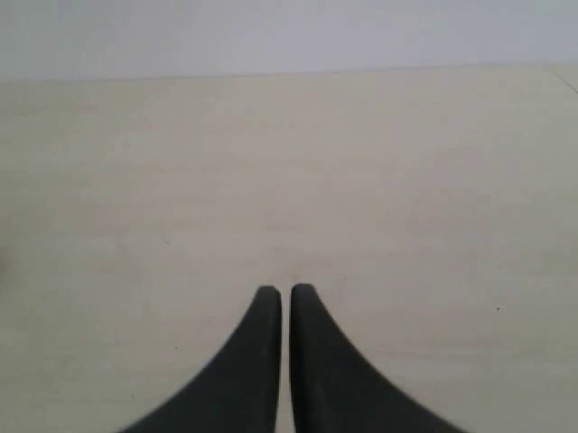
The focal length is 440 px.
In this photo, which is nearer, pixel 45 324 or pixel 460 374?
pixel 460 374

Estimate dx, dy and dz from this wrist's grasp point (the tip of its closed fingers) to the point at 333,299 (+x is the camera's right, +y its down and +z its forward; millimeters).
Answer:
(34, 42, 203)

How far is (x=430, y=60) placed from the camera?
65.4 cm

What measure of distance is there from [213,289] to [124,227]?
11.4cm

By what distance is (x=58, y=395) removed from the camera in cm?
27.2

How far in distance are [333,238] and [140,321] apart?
0.163 metres

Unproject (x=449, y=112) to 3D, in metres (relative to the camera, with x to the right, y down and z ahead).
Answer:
(0.198, -0.105, 0.547)

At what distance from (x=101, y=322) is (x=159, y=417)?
282 millimetres

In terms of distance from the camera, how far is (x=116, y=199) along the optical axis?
0.427 m

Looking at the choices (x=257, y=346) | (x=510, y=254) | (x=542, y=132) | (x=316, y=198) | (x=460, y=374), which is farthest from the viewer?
(x=542, y=132)

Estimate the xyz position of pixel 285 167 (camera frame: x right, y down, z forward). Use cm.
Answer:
(-0.2, -3.2, 46.4)

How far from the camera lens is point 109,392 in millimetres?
272

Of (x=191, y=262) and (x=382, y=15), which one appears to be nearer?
(x=191, y=262)

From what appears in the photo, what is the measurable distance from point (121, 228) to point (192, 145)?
0.481 feet

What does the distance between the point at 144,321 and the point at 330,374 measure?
269 mm

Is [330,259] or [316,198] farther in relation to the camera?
[316,198]

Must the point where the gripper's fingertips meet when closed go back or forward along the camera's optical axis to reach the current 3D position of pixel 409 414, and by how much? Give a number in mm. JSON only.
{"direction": "back", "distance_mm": 58}

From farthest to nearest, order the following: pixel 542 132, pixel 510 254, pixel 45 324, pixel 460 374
pixel 542 132 > pixel 510 254 > pixel 45 324 > pixel 460 374

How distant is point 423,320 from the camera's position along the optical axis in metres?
0.307

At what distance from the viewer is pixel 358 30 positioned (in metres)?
0.625

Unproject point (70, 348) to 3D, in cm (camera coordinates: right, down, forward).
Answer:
(-14.4, 10.0, 29.8)

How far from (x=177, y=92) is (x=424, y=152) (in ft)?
1.138

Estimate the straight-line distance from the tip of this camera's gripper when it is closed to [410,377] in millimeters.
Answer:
189

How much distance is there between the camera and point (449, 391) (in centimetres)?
26.7

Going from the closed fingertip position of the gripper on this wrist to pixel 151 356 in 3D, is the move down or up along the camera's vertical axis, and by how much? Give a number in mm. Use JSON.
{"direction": "down", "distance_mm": 71}

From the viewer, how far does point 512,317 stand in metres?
0.306

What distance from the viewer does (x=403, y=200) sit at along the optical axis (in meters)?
0.412
